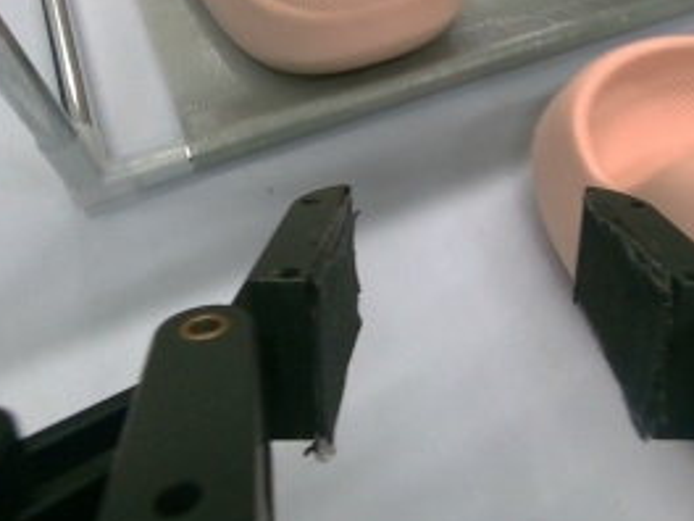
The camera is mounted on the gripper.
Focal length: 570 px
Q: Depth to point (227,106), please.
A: 203 mm
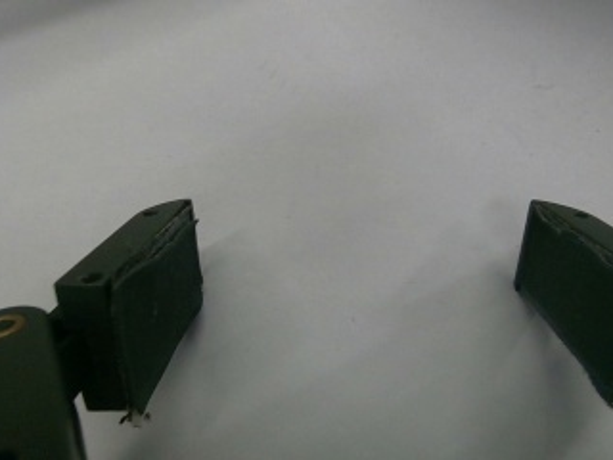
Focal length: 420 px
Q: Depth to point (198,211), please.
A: 115 mm
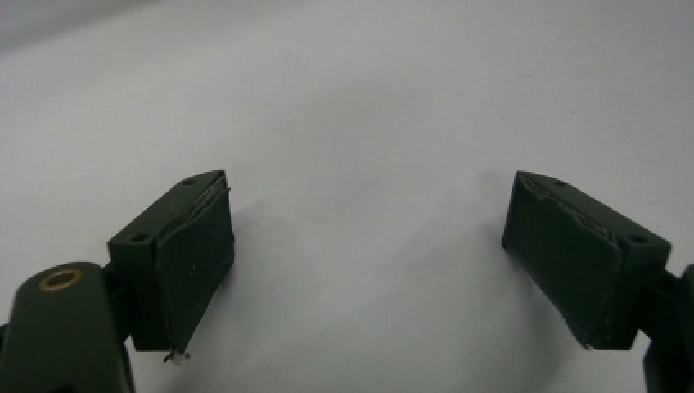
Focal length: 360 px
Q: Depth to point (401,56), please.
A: 138 mm
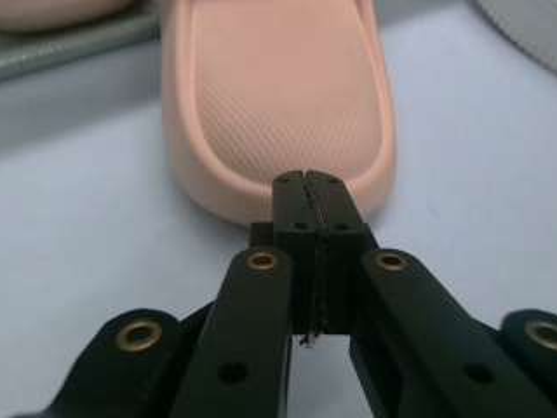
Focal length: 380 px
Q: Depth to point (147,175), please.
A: 151 mm
